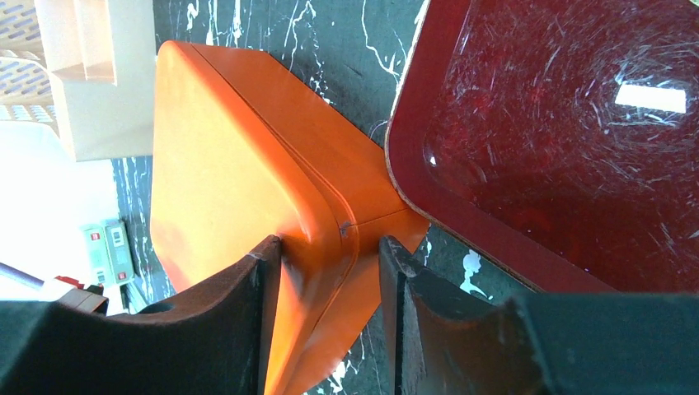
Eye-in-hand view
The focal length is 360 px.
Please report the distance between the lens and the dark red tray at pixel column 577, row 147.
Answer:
12.4 centimeters.
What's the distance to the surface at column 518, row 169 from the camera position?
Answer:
13.9 centimeters.
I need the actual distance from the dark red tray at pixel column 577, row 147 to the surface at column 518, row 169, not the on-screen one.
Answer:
2.2 centimeters.
